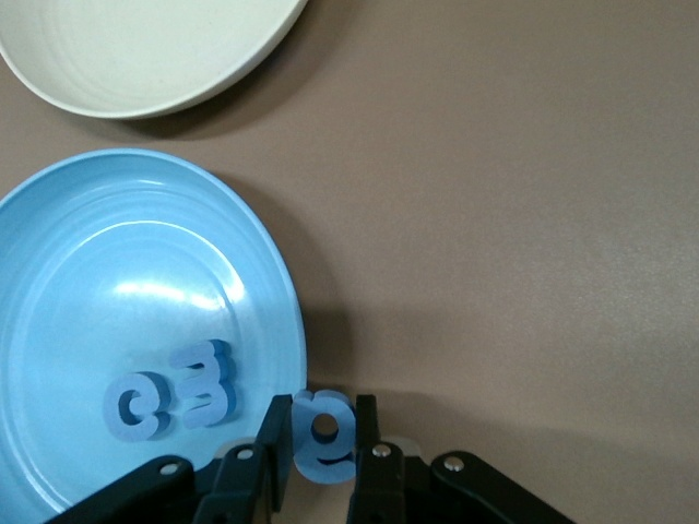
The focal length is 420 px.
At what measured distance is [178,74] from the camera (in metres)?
0.222

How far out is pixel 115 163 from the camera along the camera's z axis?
20.1 cm

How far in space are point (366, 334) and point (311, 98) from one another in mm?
116

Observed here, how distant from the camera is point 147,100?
0.716ft

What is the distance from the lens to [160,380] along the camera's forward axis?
0.200 metres

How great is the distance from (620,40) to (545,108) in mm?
41

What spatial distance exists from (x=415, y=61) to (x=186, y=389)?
18.5cm

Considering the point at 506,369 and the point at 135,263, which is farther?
the point at 135,263

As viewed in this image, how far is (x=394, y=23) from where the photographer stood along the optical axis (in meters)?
0.200

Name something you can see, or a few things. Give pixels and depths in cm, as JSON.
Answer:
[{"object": "blue letter", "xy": [323, 435], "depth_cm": 15.2}]

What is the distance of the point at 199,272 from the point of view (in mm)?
205

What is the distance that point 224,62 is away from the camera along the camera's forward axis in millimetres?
214

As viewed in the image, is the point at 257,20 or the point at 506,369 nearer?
the point at 506,369

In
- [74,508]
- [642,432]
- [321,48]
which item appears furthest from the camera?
[321,48]

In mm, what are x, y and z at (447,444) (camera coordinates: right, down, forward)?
(39, 75, 174)

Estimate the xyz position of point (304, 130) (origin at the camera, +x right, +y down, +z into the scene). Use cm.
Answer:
(-2.3, -6.5, 20.5)

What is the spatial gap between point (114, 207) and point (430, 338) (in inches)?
6.69

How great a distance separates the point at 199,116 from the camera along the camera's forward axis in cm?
22.0
